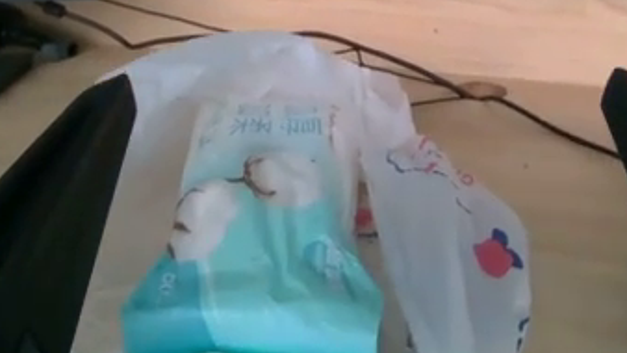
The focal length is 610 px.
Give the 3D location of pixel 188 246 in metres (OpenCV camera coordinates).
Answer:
(-0.056, 0.030, 0.277)

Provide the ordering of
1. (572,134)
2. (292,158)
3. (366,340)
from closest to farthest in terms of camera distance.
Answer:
(366,340)
(292,158)
(572,134)

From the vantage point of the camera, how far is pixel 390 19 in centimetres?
61.0

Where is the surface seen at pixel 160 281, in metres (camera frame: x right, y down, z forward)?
(-0.065, 0.044, 0.268)

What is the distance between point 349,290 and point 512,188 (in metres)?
0.23

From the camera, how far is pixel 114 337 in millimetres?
319

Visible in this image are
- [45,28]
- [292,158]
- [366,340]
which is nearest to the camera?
[366,340]

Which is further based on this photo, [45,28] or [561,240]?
[45,28]

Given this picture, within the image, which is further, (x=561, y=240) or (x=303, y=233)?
(x=561, y=240)

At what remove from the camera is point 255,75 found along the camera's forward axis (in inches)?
14.81

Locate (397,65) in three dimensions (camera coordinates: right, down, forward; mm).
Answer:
(88, -116, 627)

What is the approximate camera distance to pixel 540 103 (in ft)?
1.82

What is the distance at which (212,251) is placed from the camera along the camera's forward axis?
0.890ft

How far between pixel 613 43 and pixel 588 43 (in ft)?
0.07

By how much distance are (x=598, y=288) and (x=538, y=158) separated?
0.493ft

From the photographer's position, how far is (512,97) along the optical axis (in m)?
0.57

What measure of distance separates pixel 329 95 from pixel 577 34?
1.002ft

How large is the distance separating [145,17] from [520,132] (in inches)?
17.94

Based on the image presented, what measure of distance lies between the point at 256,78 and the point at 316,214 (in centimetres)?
12.5

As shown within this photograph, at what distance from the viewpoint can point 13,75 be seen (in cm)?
67.6

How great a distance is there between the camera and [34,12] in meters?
0.76

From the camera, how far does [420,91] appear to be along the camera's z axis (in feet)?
1.94
